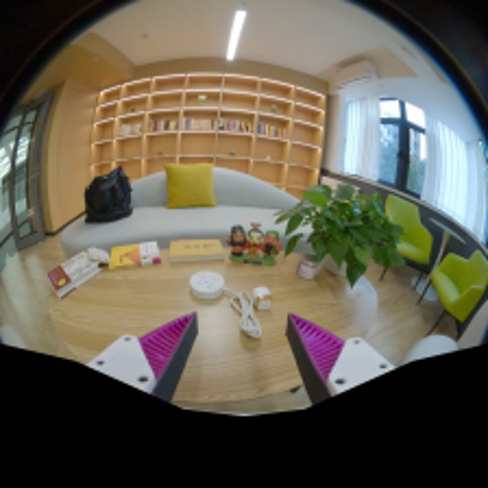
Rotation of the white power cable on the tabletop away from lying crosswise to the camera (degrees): 73 deg
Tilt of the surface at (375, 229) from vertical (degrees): 61 deg
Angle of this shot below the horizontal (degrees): 27 deg
